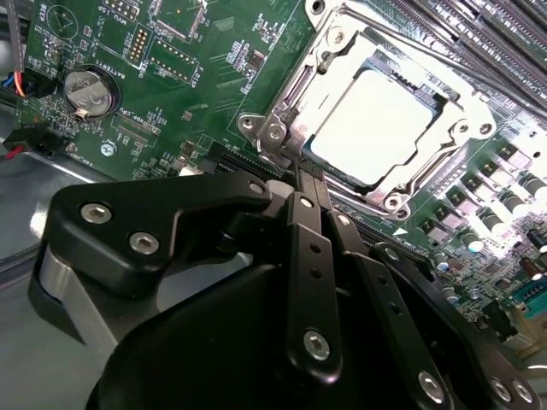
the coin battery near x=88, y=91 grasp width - 2.3 centimeters
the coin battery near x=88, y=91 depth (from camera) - 14.4 centimeters
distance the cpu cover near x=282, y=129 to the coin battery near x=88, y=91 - 8.5 centimeters
